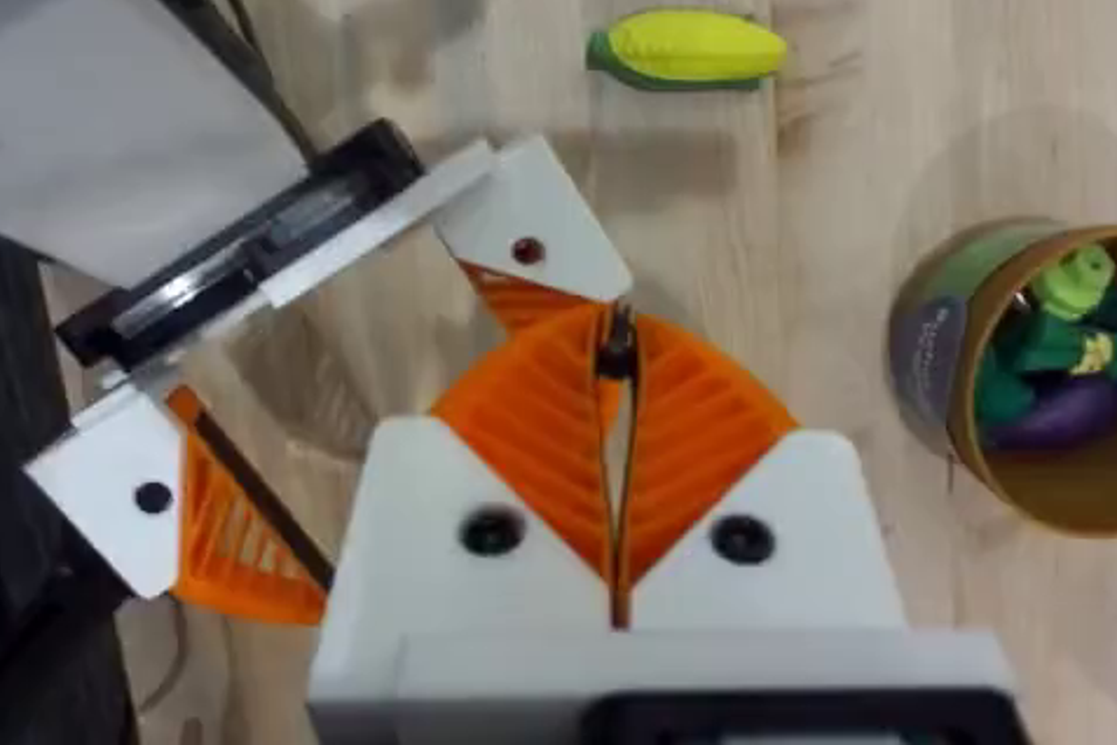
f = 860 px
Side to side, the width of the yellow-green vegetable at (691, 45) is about 0.035 metres.
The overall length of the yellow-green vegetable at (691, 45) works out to 0.092 metres.
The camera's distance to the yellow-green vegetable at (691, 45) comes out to 0.385 metres.
